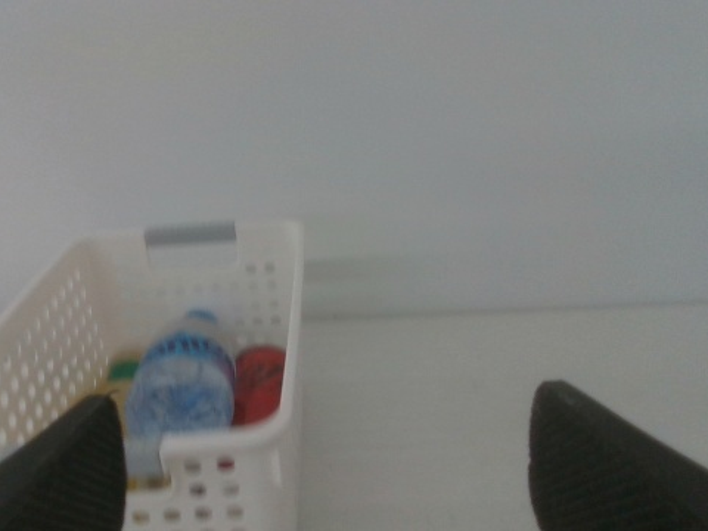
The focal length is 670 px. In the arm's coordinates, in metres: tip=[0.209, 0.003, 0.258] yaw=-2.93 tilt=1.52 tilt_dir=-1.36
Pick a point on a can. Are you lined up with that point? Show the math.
Can: at (258, 387)
Where the gripper would land if lowered straight down: below the image
Offset right in the image ≈ -0.047 m
Offset up in the image ≈ 0.295 m
Image right, in the arm's axes = (cos(yaw), sin(yaw)) = (cos(-2.93), sin(-2.93)) = (-0.978, -0.210)
Image up, in the arm's axes = (-sin(yaw), cos(yaw)) = (0.210, -0.978)
Move = offset right · image right + offset up · image up = -0.047 · (-0.978, -0.210) + 0.295 · (0.210, -0.978) = (0.108, -0.279) m
New position = tip + move = (0.209, 0.003) + (0.108, -0.279) = (0.317, -0.276) m
Length of the move = √(0.108² + (-0.279)²) = 0.299 m
Lined up (within 0.02 m)? 0.299 ≥ 0.02, so no
